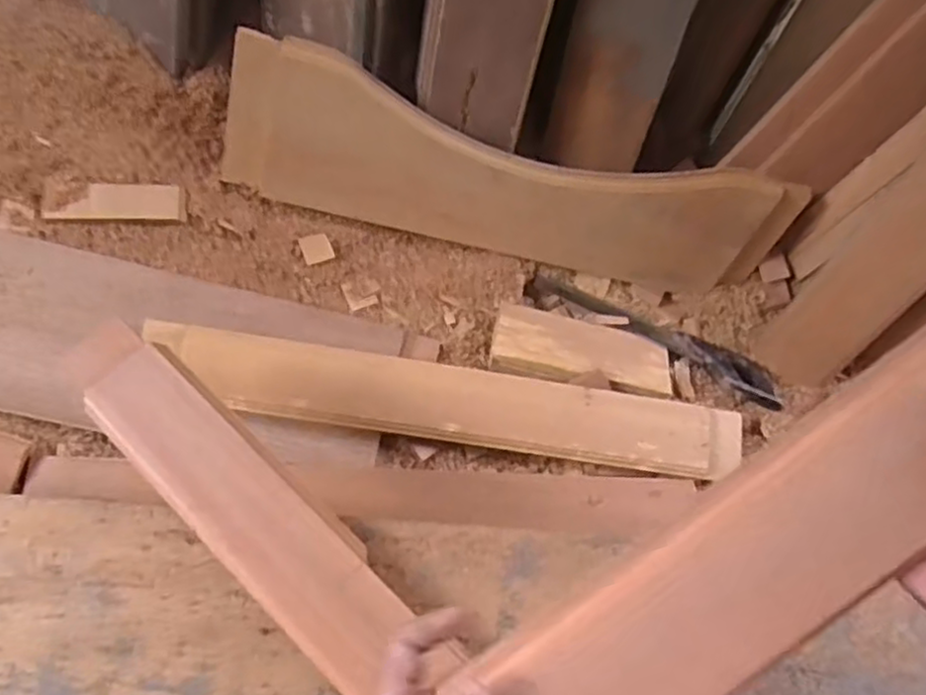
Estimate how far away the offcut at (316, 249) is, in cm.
93.7
